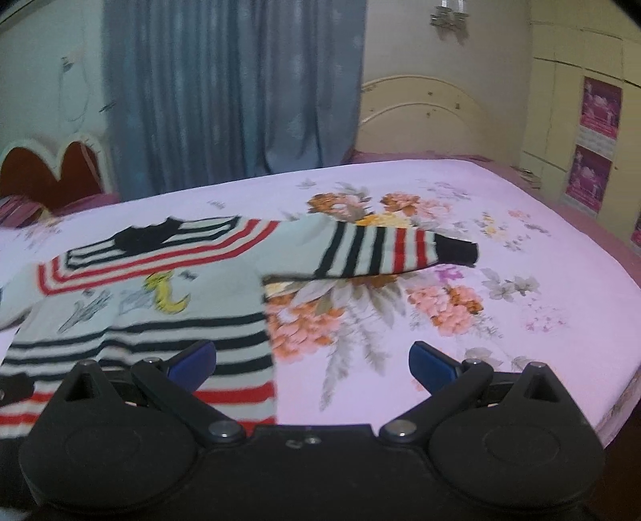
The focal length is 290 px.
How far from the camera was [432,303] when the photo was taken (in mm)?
357

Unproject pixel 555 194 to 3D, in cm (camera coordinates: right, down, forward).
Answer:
(192.2, -61.0, 174.2)

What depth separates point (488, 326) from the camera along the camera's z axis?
0.32 meters

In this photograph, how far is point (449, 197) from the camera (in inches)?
24.71

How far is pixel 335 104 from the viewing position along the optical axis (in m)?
1.48

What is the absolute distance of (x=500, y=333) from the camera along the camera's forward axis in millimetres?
308

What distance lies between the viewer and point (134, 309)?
0.34 metres

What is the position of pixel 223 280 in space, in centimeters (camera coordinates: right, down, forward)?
(-12.5, 1.2, 39.7)

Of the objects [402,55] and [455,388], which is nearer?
[455,388]

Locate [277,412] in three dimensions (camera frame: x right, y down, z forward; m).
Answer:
(-0.034, 0.128, 0.246)

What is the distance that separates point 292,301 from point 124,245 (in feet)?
1.19

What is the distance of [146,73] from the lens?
1.15 meters

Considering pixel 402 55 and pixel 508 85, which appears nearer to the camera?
pixel 402 55

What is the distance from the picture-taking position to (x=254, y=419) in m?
0.24

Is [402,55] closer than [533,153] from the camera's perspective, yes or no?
Yes

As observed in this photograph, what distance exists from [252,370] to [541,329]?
36.1cm

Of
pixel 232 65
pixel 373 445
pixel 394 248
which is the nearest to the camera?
pixel 373 445

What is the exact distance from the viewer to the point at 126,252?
0.46 metres

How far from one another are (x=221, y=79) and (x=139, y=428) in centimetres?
172.1

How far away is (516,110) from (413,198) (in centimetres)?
214.3

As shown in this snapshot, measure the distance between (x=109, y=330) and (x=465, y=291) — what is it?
18.70 inches

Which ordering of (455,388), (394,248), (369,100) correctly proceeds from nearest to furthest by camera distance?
(455,388) → (394,248) → (369,100)

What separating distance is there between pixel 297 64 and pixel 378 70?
492 millimetres
